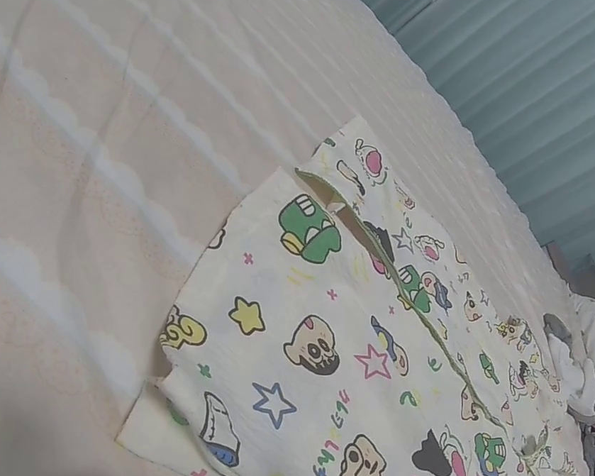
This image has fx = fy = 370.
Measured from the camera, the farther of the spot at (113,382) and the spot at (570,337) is the spot at (570,337).
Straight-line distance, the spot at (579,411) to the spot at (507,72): 129.1cm.
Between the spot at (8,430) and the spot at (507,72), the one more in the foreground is the spot at (8,430).
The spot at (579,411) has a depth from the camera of 59.2cm.
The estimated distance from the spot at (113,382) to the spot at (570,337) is 91.5cm.
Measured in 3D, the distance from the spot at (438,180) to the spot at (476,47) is 104.4cm.
